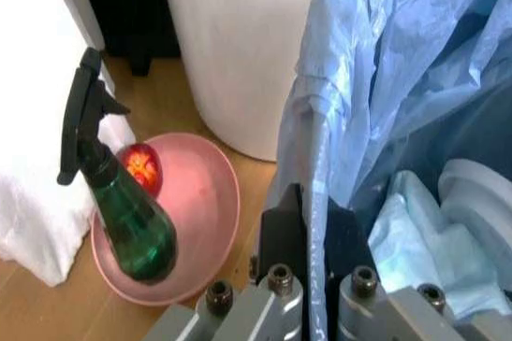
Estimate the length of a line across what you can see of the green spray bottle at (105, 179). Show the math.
Physical size ≈ 22.3 cm
Edge pixels: (70, 89), (146, 282)
Size in pixels = sqrt((146 - 70)^2 + (282 - 89)^2) = 207 px
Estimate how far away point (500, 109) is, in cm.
20.5
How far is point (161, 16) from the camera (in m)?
0.619
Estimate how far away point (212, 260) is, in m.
0.457
